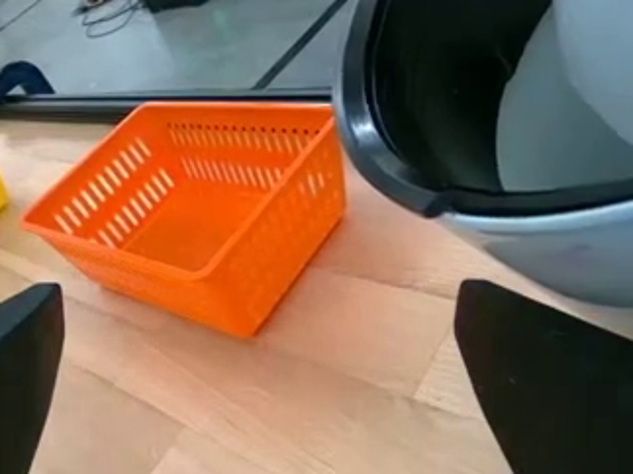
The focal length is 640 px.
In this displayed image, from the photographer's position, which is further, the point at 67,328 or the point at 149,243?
the point at 149,243

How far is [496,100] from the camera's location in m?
0.141

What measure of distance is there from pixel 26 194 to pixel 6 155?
0.103 meters

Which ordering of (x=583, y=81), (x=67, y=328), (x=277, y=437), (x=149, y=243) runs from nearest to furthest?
(x=583, y=81) → (x=277, y=437) → (x=67, y=328) → (x=149, y=243)

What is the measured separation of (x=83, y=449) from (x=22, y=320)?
8.29 inches

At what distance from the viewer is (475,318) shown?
0.107 metres

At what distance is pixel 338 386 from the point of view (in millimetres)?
253

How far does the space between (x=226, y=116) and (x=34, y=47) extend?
13.189 ft

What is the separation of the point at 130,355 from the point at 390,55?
227 millimetres

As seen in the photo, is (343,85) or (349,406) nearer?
(343,85)

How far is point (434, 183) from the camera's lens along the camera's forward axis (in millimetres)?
90

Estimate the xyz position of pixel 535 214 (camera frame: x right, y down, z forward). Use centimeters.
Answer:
(2.3, -0.3, 7.4)

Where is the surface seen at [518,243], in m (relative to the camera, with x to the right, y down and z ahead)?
(0.024, 0.001, 0.081)

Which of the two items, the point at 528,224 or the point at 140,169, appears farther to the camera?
the point at 140,169

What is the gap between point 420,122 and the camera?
124 millimetres

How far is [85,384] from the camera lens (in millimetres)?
298

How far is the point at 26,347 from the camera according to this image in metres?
0.084

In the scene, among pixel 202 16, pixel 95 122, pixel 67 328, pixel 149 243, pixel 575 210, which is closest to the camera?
pixel 575 210

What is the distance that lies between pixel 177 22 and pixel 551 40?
346.9cm

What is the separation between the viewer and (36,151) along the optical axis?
53.6 cm

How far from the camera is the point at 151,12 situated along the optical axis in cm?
359.1

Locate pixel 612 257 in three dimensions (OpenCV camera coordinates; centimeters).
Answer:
(3.1, 0.2, 7.5)
